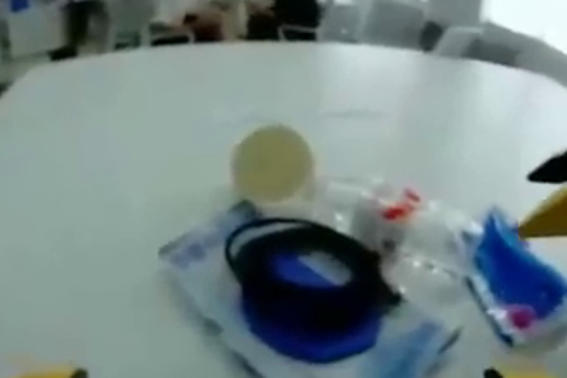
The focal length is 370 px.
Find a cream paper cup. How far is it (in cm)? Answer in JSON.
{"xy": [274, 165], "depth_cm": 31.3}
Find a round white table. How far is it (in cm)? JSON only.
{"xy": [61, 228], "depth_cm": 31.0}
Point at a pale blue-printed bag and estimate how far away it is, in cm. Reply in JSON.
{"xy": [312, 340], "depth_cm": 22.9}
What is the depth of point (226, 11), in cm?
236.0
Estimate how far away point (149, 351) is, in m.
0.22
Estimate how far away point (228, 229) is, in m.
0.30
